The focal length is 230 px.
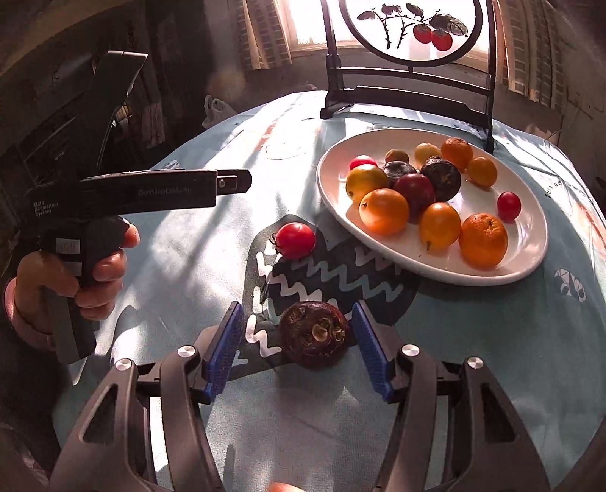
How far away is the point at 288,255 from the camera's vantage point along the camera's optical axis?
0.617 ft

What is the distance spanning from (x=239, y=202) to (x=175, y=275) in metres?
0.113

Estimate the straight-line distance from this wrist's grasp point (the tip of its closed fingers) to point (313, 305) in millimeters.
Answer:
15

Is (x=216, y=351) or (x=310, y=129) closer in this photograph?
(x=216, y=351)

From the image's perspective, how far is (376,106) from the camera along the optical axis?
0.481 metres

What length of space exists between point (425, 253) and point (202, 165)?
35.7cm

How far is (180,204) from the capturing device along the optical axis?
115mm

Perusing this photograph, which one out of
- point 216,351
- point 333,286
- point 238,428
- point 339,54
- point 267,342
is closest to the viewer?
point 216,351

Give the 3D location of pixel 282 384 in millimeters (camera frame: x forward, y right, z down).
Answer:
(128, -11, 87)

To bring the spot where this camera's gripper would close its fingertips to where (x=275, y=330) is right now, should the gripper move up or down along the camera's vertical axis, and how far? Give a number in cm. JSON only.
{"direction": "down", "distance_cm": 2.2}

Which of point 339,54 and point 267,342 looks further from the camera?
point 339,54

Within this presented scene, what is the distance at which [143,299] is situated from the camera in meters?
0.188

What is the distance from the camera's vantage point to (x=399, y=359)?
0.073m

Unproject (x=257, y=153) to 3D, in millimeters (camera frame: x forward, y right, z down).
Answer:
(349, -68, -150)

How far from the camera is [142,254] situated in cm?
23.5

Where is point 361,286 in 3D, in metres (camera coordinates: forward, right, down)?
(0.168, 0.046, 0.030)

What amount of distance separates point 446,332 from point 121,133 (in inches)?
137.09

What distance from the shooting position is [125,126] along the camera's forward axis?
6.666ft

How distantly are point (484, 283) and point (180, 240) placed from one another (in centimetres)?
28.3

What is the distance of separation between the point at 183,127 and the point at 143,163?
613 millimetres

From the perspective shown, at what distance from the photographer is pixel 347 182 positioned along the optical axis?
0.670 feet

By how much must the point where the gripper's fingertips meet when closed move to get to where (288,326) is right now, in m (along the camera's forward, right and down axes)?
(0.004, -0.008, 0.011)

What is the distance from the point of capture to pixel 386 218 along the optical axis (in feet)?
0.540

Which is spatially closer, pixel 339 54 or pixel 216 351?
pixel 216 351

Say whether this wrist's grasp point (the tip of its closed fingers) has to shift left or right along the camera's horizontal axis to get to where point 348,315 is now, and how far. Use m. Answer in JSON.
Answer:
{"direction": "right", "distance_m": 0.033}

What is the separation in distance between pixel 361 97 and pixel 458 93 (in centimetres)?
67.1

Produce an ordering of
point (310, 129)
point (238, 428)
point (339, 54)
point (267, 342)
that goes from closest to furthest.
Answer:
point (238, 428) → point (267, 342) → point (310, 129) → point (339, 54)
